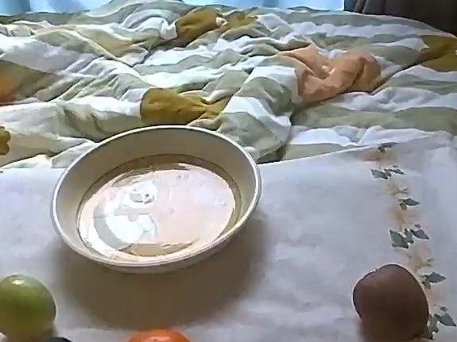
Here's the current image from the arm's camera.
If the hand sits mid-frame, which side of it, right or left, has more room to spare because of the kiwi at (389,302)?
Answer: left
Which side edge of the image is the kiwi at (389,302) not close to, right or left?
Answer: left
